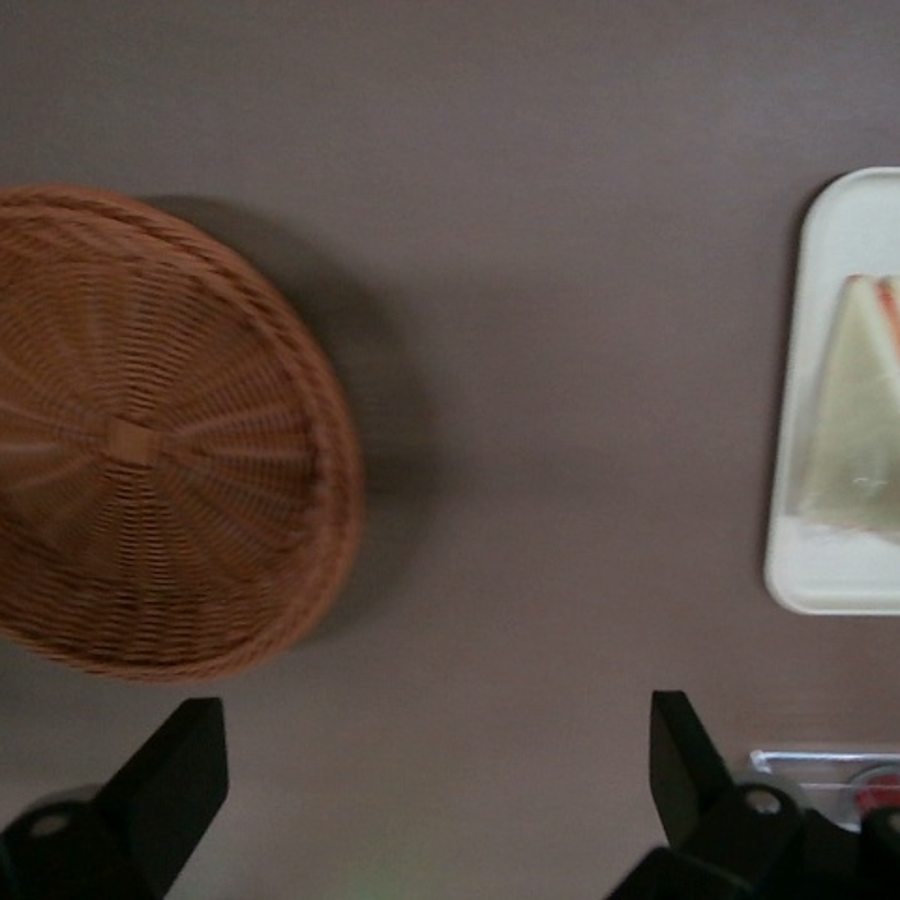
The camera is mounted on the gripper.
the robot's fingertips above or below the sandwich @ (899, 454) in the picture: below
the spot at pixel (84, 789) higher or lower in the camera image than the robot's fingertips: lower
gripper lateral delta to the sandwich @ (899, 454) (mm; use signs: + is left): -226
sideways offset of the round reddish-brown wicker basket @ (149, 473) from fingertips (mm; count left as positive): +225
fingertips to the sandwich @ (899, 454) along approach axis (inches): 10
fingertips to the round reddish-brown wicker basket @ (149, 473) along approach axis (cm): 29
